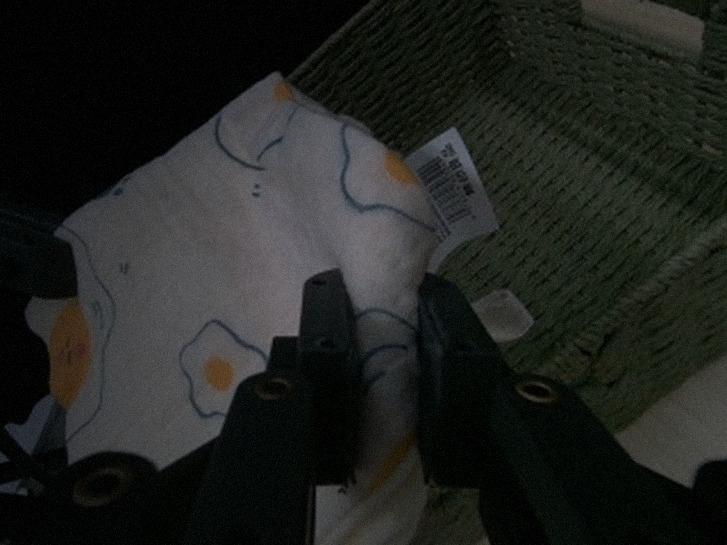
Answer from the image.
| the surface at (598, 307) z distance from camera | 0.287 meters |
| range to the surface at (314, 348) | 0.074 meters |
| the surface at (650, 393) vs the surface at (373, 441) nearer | The surface at (373, 441) |
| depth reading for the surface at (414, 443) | 0.088 meters |
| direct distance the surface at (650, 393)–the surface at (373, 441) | 0.209 meters |
